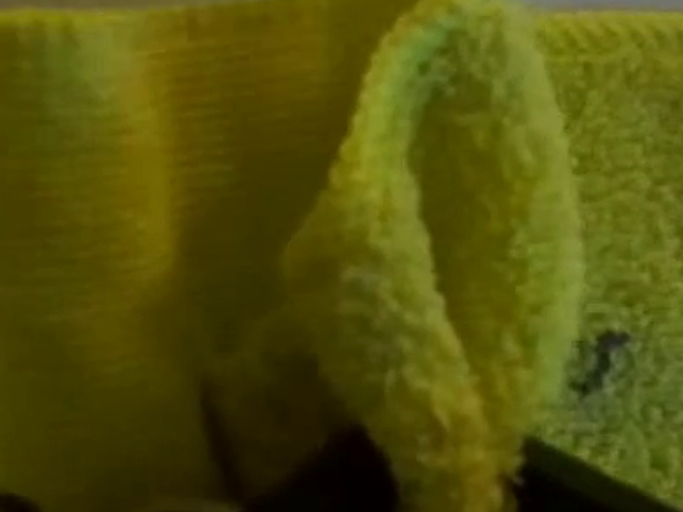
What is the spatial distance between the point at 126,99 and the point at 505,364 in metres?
0.054

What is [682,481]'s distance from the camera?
0.194m

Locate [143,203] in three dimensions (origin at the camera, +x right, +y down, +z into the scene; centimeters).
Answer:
(-2.4, -0.6, 15.5)

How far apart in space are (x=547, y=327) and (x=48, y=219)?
60 millimetres

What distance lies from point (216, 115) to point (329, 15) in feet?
0.060

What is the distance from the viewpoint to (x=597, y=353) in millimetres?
187

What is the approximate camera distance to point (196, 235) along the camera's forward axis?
160mm

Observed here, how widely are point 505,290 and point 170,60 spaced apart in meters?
0.048

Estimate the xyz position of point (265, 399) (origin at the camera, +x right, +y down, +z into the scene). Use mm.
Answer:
(-10, 18, 158)

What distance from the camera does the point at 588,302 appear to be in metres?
0.185

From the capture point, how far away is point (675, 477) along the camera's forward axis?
194 mm

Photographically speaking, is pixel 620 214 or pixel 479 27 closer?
pixel 479 27

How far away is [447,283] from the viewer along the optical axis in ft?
0.505

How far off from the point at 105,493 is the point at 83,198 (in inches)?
1.44

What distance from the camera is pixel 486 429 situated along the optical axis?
0.480ft

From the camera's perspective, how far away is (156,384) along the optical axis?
157mm

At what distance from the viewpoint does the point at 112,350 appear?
154mm

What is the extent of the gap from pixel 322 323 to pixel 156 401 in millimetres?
29

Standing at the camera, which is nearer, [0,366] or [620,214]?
[0,366]

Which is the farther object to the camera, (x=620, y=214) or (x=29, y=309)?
(x=620, y=214)

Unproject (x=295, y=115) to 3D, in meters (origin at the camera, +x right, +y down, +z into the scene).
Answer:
(-0.006, -0.017, 0.160)
